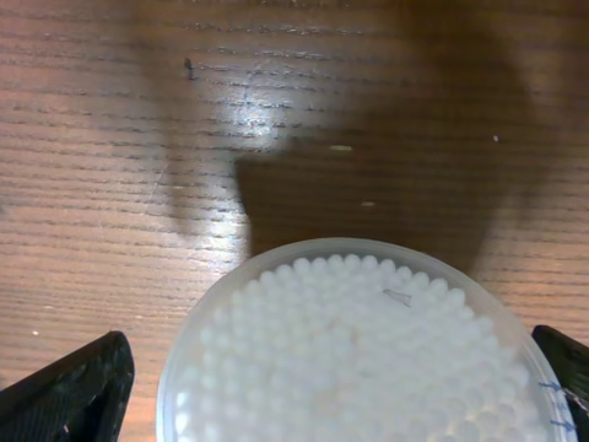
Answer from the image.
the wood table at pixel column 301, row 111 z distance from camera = 91mm
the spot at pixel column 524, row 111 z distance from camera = 86mm
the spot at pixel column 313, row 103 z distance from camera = 90mm
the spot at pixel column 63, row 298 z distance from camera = 139mm
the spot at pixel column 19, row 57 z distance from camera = 91mm
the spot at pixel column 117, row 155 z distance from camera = 103mm
